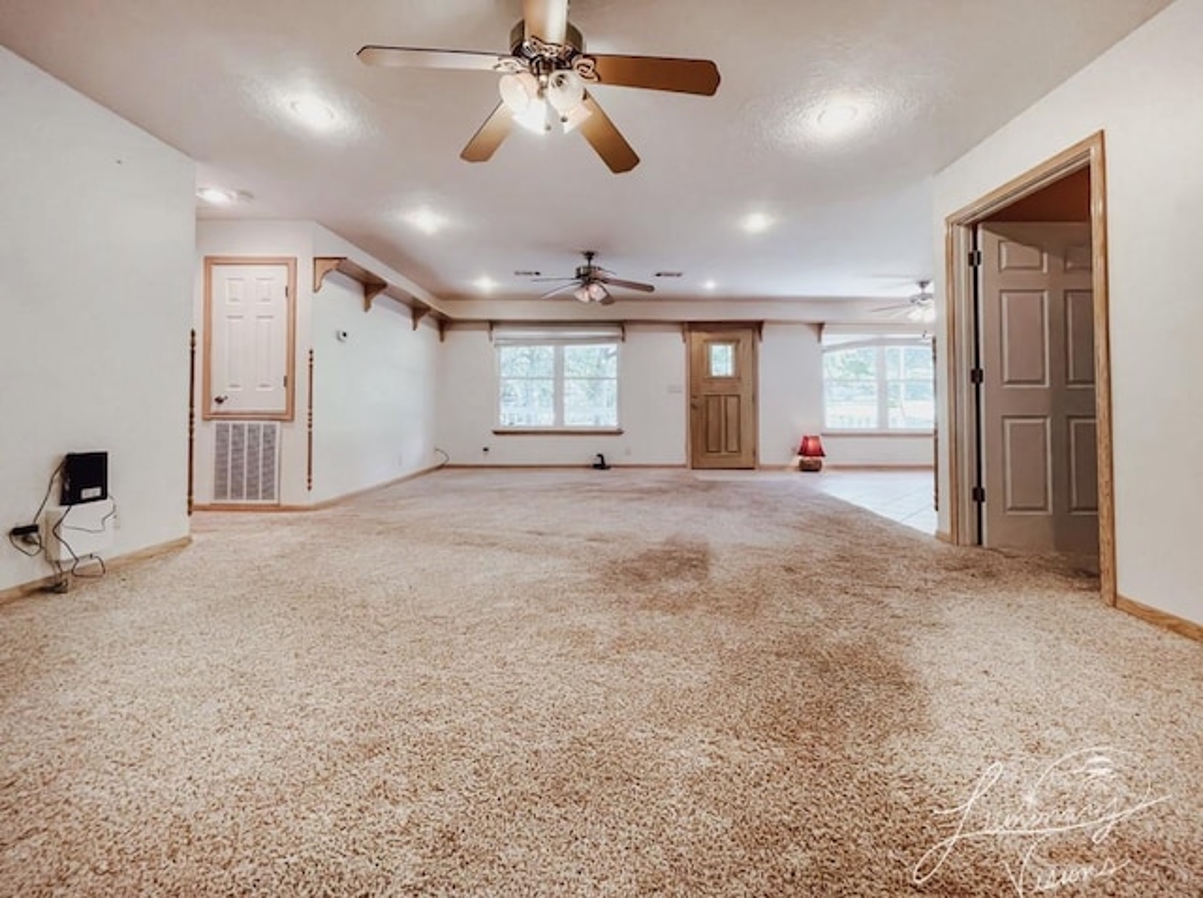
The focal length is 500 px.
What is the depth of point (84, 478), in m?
2.396
